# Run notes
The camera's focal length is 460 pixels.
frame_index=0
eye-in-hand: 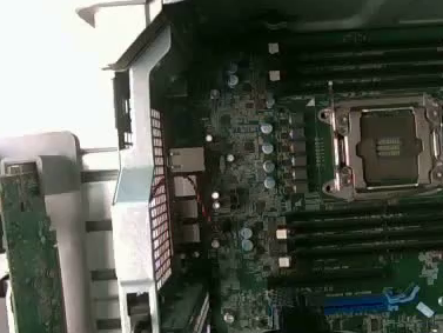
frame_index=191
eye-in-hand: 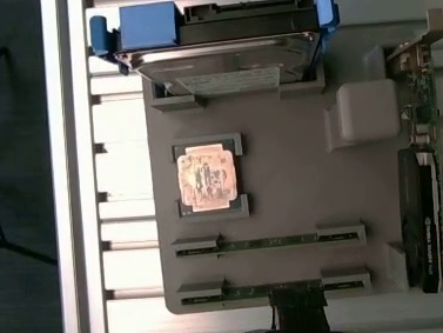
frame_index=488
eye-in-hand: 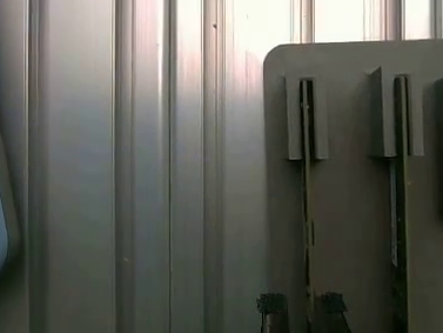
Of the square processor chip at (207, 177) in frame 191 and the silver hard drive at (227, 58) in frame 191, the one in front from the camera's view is the silver hard drive.
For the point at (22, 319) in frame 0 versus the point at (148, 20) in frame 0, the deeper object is the point at (22, 319) in frame 0.
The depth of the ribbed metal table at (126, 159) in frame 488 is 213 millimeters.
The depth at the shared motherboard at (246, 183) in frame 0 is 354 millimeters.
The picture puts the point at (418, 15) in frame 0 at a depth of 318 millimeters.
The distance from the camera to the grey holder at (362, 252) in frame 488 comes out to 193 millimeters.
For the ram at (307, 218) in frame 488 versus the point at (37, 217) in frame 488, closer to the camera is the ram at (307, 218) in frame 488.
